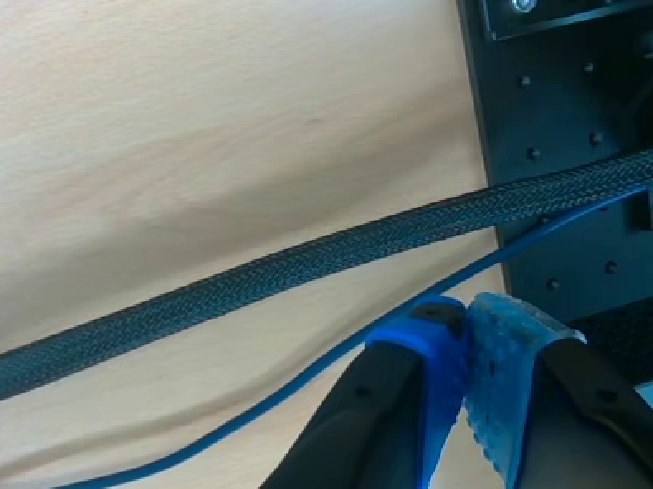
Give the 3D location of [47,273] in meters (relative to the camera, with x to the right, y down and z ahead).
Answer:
(-0.108, 0.012, 0.267)

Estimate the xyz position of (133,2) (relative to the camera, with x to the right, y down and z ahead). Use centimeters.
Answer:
(-7.0, -8.8, 25.6)

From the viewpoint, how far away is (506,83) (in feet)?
0.895

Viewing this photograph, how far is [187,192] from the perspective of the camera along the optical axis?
27.0cm

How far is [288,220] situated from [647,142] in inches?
6.46

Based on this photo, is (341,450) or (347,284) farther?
(347,284)

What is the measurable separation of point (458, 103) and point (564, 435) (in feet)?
0.690

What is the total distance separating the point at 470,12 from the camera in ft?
0.877

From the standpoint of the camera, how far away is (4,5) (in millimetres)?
251

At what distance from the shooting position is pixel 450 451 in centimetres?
30.4

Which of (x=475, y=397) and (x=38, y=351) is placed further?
(x=38, y=351)

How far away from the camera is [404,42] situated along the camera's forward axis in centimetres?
27.2

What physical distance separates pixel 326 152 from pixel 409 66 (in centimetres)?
4.9

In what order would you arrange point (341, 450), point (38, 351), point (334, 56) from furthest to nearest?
point (334, 56)
point (38, 351)
point (341, 450)

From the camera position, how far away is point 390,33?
10.66 inches

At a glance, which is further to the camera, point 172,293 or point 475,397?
point 172,293

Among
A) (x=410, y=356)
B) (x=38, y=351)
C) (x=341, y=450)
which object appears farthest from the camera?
(x=38, y=351)

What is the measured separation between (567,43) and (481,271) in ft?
0.341

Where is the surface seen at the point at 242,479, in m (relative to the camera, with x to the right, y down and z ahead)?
(-0.038, 0.106, 0.292)

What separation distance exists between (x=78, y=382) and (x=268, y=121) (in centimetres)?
13.2

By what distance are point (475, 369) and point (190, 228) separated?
0.572 ft

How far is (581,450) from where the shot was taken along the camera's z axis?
0.084 metres

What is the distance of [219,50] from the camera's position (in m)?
0.263
